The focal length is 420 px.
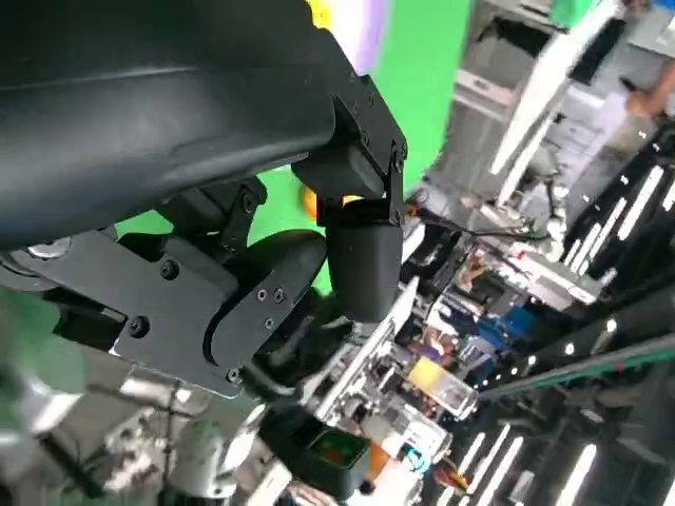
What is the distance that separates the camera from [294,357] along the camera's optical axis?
0.35 metres

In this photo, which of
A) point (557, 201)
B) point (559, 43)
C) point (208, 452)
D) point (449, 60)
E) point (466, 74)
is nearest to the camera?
point (208, 452)

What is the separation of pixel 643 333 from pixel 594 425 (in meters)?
0.90

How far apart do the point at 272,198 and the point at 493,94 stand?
1.19m

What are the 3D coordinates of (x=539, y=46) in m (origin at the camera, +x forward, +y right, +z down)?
(2.653, 1.266, -1.348)

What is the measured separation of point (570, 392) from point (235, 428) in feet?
14.41

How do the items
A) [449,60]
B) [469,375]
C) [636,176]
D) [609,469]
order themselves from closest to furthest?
[449,60] < [609,469] < [636,176] < [469,375]

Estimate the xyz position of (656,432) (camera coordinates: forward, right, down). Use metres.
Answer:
(2.707, 2.066, 1.180)

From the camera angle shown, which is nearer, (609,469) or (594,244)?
(609,469)

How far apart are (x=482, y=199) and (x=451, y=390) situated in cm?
162.3

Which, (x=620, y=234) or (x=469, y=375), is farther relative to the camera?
(x=469, y=375)

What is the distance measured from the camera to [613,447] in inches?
124.87

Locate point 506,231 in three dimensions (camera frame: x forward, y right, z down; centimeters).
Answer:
(276.5, 109.0, -15.6)

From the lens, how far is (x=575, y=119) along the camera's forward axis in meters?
3.87

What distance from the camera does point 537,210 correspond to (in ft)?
11.65

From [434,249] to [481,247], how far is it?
0.37 metres

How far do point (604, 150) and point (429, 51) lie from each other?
13.978 ft

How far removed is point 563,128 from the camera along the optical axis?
13.005 feet

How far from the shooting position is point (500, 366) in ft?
15.19

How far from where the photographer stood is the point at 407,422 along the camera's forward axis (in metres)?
1.86

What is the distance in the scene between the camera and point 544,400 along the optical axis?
4299 mm

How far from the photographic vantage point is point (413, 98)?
615 millimetres

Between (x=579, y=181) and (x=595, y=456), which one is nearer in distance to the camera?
(x=595, y=456)
